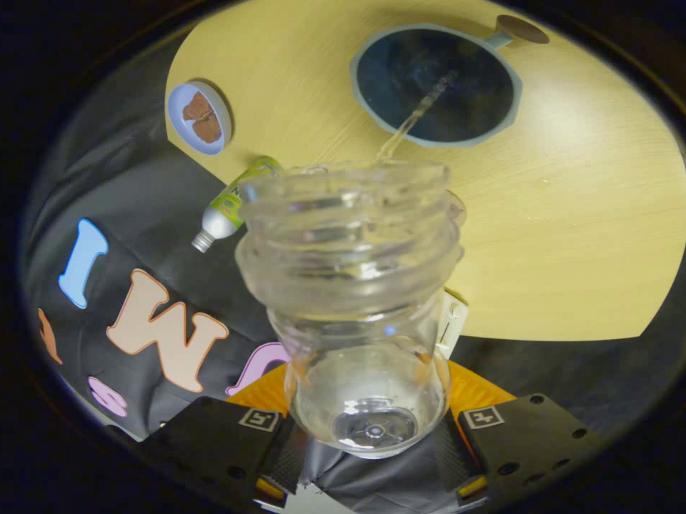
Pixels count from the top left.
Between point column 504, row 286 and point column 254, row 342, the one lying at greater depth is point column 254, row 342.
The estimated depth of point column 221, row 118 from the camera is 10.3 inches.
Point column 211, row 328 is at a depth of 23.7 inches.
